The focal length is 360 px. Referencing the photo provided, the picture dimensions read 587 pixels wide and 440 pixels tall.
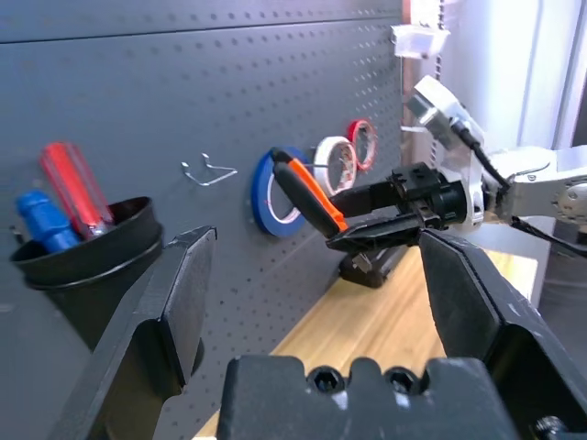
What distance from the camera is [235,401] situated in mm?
54

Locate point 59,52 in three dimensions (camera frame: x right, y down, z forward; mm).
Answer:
(-162, -117, 250)

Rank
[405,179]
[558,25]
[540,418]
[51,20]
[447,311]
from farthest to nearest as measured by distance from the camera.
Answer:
[558,25], [405,179], [51,20], [447,311], [540,418]

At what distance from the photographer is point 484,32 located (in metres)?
0.808

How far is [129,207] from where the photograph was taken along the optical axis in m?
0.258

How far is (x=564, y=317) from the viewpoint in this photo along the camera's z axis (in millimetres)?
1304

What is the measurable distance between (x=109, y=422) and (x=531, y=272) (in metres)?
0.696

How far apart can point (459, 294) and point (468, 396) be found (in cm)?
4.3

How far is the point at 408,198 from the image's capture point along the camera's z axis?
32.7cm

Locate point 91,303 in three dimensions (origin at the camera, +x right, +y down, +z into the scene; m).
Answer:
(-0.112, 0.046, 0.201)

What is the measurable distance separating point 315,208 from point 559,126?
88.2 cm

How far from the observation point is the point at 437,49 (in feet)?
2.229

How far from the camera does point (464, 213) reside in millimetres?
314

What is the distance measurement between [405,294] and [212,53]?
0.459 m

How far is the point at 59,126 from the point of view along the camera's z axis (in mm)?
257

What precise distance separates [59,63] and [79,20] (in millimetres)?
36

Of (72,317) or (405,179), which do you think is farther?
(405,179)

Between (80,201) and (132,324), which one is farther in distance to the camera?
(80,201)

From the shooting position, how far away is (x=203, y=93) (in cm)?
35.2

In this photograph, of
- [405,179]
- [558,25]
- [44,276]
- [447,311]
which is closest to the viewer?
[447,311]

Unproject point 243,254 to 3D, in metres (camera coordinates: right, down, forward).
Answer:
(-0.059, 0.040, 0.435)

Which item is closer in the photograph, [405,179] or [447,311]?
[447,311]

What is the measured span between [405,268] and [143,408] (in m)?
0.632
